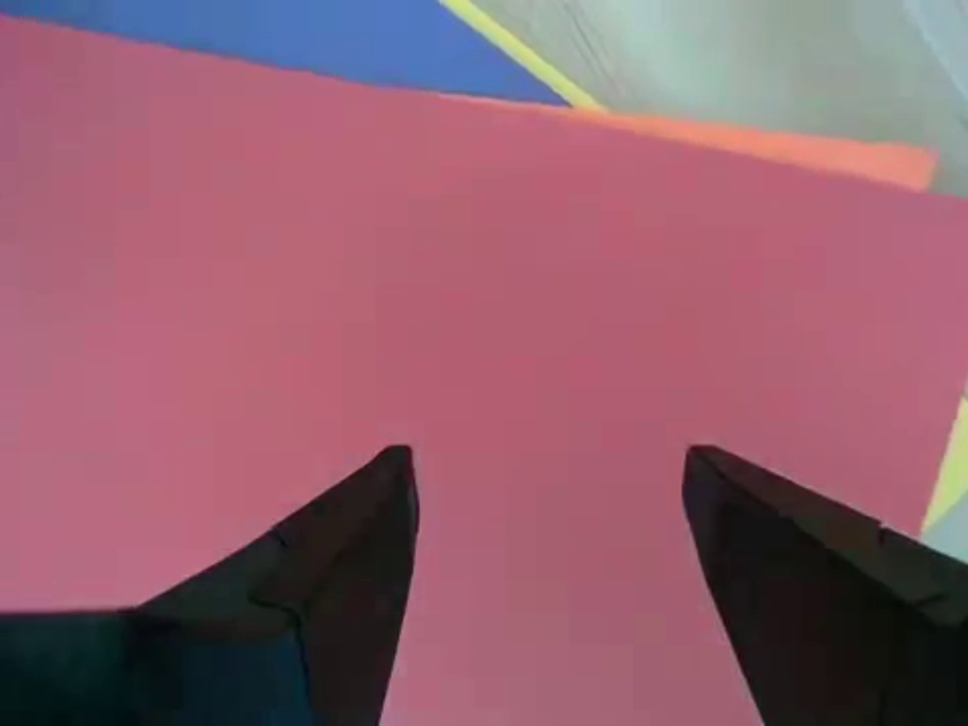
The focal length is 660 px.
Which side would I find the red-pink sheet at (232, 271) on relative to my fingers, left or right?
left
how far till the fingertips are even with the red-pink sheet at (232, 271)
2.7 inches
